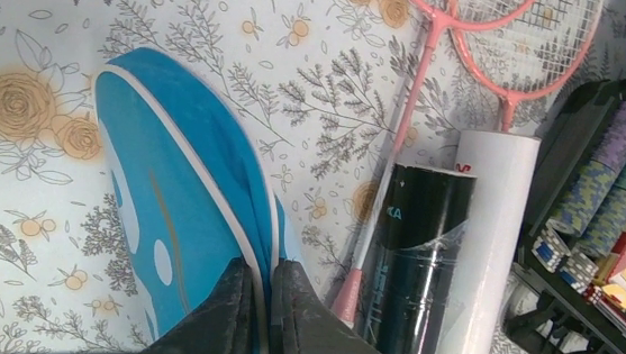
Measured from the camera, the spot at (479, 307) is 0.428 meters away.
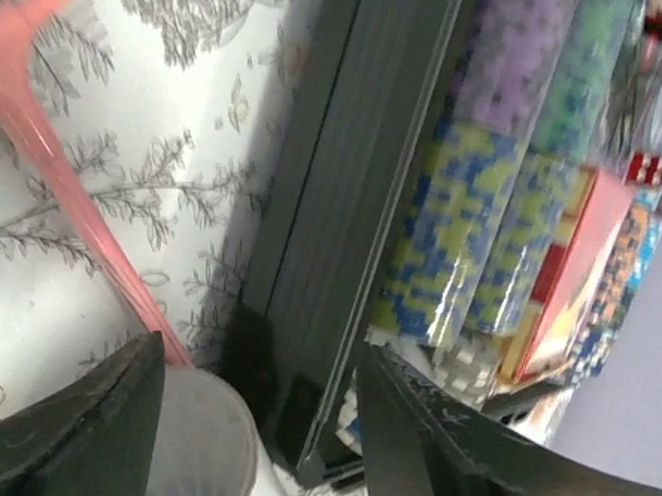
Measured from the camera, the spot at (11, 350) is 0.159 meters away.
